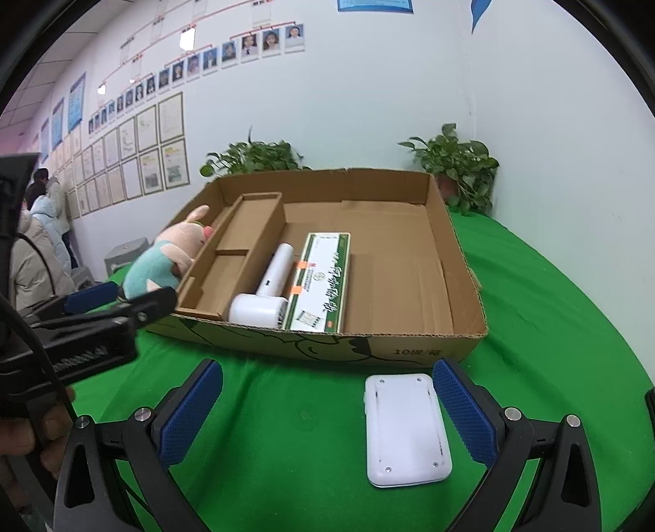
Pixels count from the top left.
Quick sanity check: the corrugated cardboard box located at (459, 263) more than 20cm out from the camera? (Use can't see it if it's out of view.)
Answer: Yes
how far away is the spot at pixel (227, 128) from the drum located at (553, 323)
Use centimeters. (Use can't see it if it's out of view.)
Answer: can't see it
